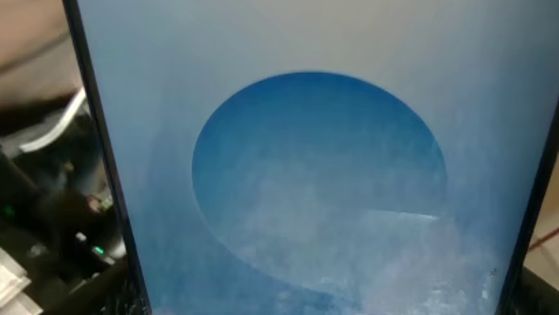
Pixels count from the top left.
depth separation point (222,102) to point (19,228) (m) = 0.422
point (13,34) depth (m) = 0.386
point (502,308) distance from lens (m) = 0.086
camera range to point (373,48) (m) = 0.064
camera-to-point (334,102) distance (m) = 0.069
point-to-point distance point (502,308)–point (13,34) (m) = 0.421
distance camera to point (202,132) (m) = 0.075
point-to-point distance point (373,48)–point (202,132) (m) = 0.031
